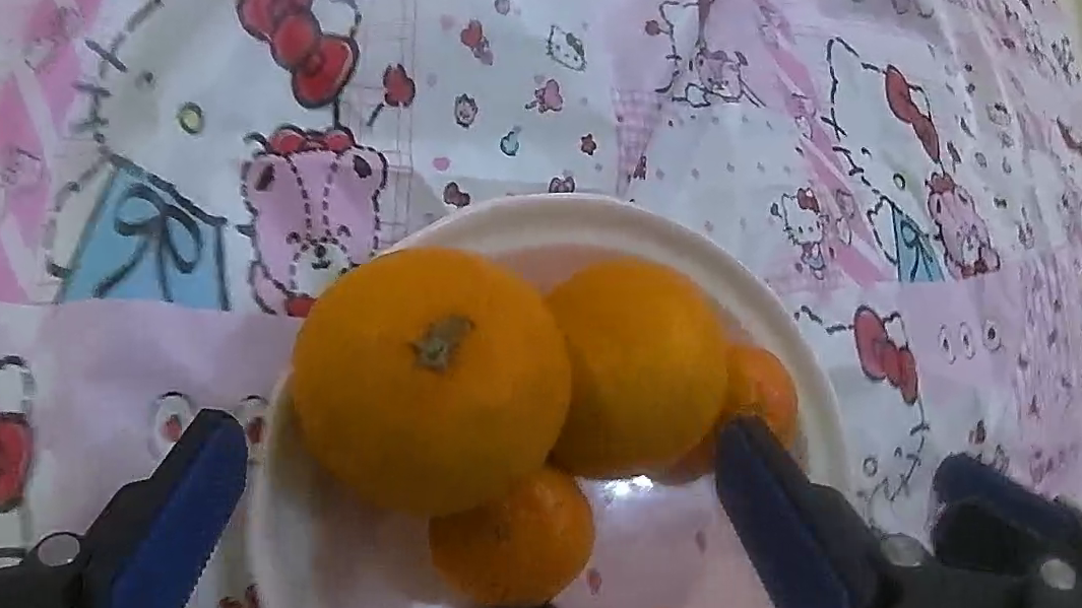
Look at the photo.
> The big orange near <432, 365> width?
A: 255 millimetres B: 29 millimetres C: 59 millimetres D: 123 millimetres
C
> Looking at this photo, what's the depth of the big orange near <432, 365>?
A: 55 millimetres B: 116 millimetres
B
